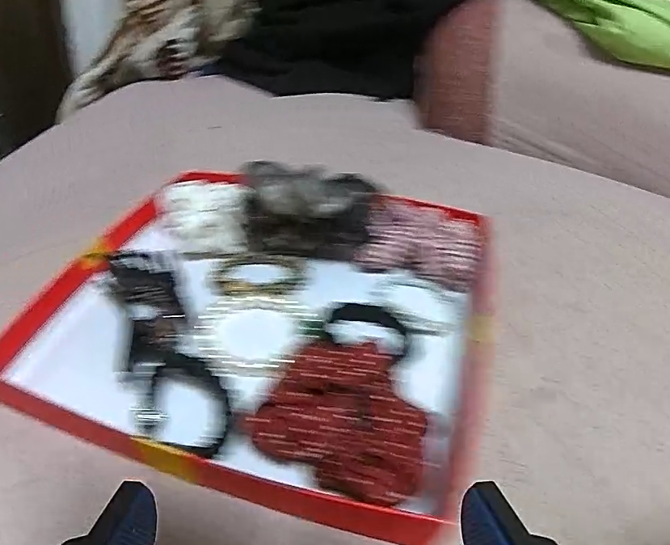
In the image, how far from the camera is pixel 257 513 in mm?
201

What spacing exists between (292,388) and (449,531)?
0.099 metres

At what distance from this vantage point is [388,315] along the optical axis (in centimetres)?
30.2

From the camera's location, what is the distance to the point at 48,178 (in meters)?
0.521

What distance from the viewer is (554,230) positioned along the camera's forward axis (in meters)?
0.437

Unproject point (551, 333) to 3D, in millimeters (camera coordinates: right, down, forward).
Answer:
(149, 37, 318)

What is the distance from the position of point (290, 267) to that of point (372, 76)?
48.4cm

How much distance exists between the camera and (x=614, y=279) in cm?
37.7

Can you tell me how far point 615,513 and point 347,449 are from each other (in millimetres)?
148

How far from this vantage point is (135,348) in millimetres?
241

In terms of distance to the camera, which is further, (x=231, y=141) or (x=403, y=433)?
(x=231, y=141)

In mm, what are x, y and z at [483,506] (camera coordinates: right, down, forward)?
(33, 49, 94)

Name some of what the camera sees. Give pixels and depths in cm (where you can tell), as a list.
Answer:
- dark red scrunchie (347, 424): 20.9 cm
- red shallow box (56, 402)

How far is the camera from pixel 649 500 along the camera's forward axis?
0.684 feet

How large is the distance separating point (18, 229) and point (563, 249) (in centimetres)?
51.5

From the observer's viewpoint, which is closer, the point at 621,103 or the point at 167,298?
the point at 167,298

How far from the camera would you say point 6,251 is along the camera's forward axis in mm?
390

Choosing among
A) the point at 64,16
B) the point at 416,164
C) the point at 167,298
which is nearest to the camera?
the point at 167,298
